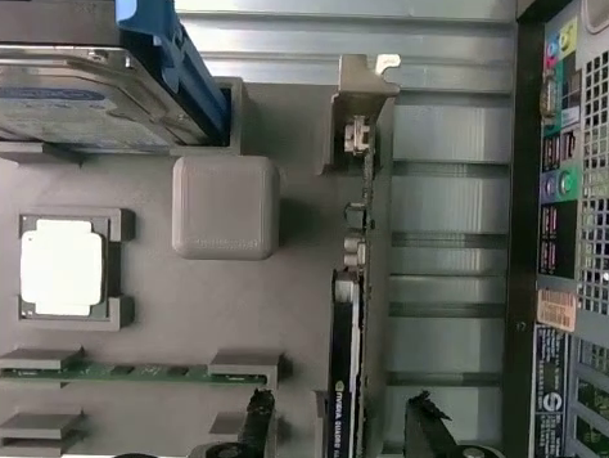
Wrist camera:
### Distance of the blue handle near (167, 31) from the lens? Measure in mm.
I'd estimate 139mm.

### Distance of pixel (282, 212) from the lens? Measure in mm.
I'd estimate 280mm.

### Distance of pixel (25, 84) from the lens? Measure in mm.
I'd estimate 156mm.

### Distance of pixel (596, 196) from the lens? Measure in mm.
I'd estimate 214mm.

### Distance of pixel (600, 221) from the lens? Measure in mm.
I'd estimate 213mm.

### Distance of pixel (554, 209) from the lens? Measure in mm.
I'd estimate 251mm.

